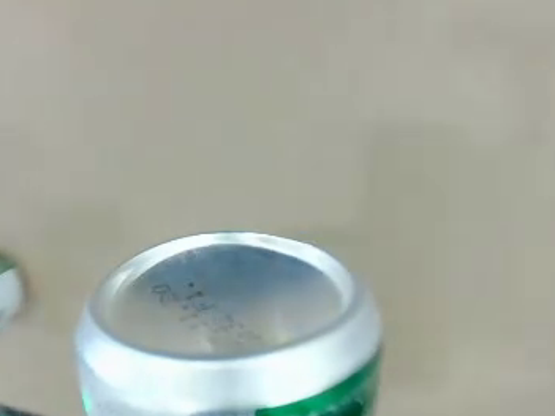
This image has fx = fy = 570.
Guess how far point (340, 250) is from the lens. No need to be exact.
313 millimeters

Guess how far point (120, 70) is from the lens. No need to be exact.
321 millimeters

Guess how far point (498, 70) is from the lens. No need to be exact.
272 millimeters

Guess how far point (476, 217) is from the lens. No need to be exact.
291 millimeters

